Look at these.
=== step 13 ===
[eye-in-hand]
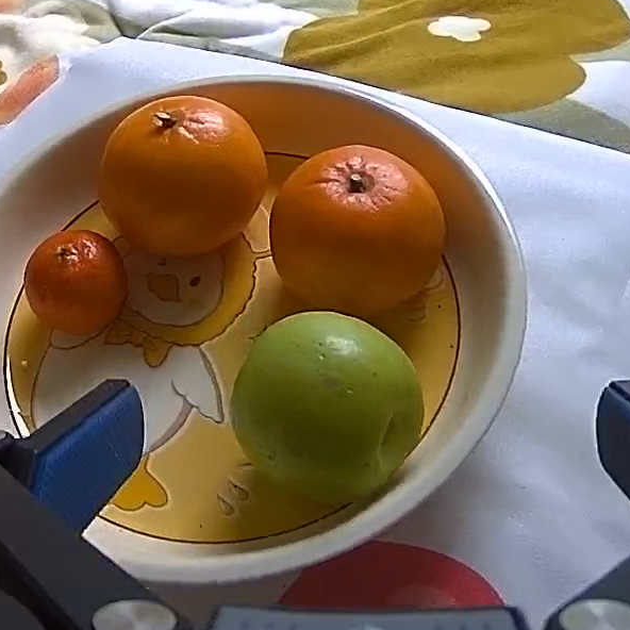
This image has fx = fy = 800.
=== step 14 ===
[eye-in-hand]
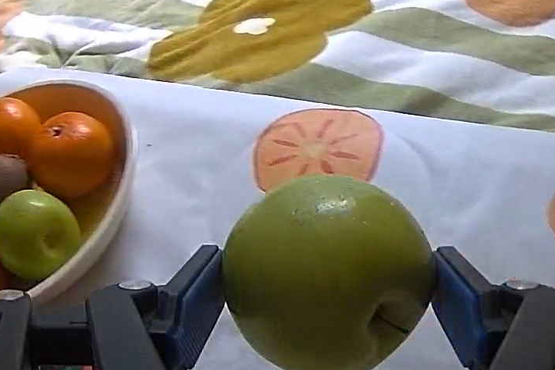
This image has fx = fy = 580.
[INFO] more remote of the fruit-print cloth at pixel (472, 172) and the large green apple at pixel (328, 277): The fruit-print cloth
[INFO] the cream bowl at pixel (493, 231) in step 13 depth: 25.7 cm
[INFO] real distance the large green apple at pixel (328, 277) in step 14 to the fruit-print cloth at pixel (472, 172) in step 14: 23.9 cm
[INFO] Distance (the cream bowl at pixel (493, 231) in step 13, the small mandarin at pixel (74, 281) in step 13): 14.0 cm
